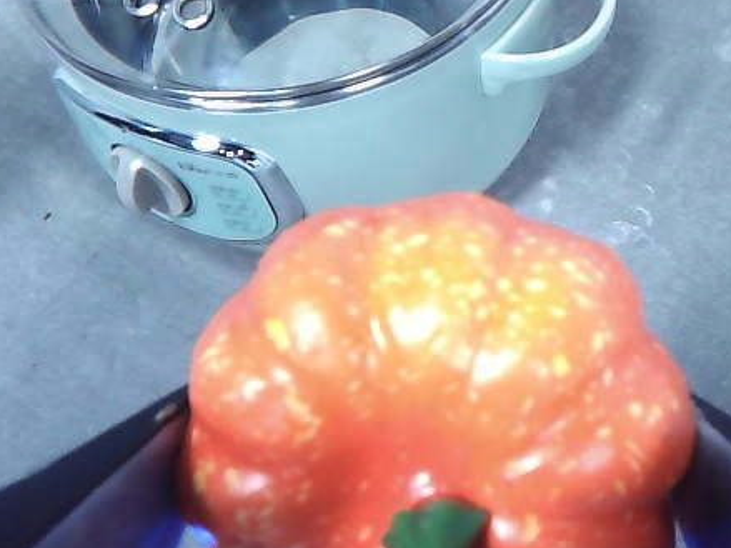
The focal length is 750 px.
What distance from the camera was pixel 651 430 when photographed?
9.2 cm

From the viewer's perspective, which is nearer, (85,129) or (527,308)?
(527,308)

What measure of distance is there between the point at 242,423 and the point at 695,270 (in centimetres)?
33.4

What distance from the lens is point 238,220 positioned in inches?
13.45

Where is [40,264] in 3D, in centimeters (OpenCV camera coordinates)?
(-17.8, -0.6, 43.4)

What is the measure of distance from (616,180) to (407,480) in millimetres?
345

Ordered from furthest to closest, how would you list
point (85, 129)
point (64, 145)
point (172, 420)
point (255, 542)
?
point (64, 145)
point (85, 129)
point (172, 420)
point (255, 542)

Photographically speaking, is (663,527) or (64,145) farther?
(64,145)

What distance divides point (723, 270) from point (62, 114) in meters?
0.398

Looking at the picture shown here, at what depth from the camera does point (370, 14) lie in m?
0.474

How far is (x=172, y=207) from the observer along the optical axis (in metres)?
0.343

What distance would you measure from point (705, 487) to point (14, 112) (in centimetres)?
49.0

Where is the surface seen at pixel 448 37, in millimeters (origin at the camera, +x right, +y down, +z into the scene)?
(32, -92, 288)

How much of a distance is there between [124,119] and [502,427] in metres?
0.265

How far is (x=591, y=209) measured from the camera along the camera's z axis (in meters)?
0.398

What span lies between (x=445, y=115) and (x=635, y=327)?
22.6 centimetres

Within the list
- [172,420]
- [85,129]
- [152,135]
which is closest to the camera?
[172,420]

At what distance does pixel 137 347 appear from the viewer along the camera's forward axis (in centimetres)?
40.1

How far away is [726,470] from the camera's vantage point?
9.2 cm

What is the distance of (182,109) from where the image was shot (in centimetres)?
29.2

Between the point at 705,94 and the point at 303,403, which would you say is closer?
the point at 303,403

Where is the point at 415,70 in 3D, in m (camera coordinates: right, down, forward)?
(0.019, -0.078, 0.286)

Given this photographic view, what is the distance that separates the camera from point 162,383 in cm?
38.9
